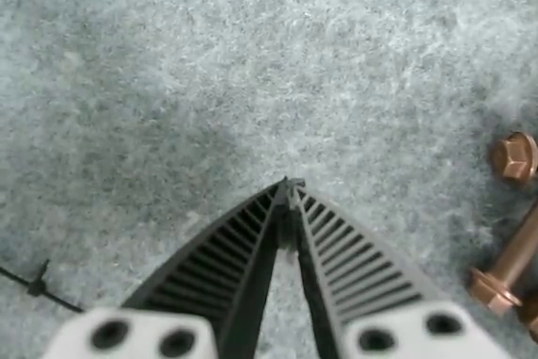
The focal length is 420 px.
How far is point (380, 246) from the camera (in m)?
0.10
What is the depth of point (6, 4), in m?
0.19
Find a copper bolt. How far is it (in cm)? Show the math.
Position in the image: (517, 156)
Endpoints: (520, 180), (534, 141)
Size in the image = √((534 − 520)² + (180 − 141)²) = 41 px
Actual size ≈ 1.6 cm
Depth = focal length × actual size / size in the image = 420 × 1.6 / 41 = 16.4 cm
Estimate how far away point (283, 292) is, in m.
0.16
